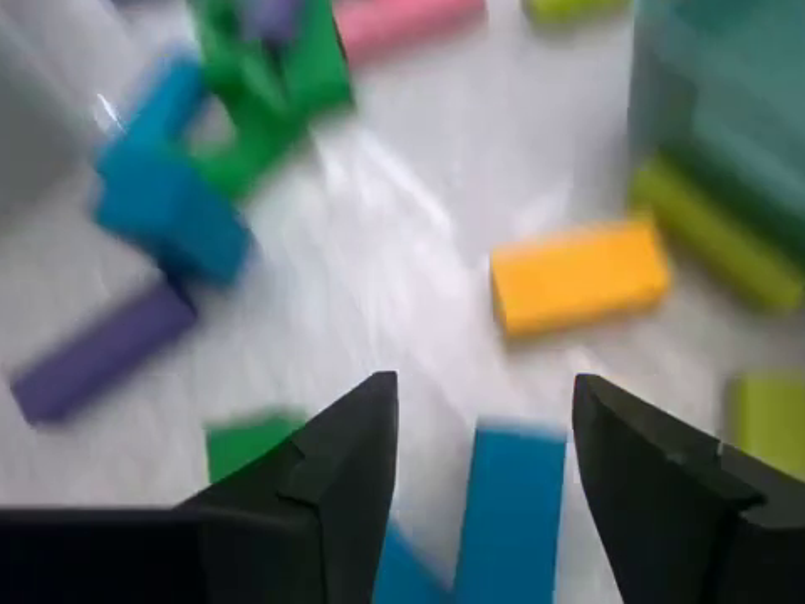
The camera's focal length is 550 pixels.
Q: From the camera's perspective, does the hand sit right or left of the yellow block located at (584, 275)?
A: left
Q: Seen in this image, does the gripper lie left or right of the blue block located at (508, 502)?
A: left
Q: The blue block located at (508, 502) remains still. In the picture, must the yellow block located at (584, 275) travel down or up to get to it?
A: down
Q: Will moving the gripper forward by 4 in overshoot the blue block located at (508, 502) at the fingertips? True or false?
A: True
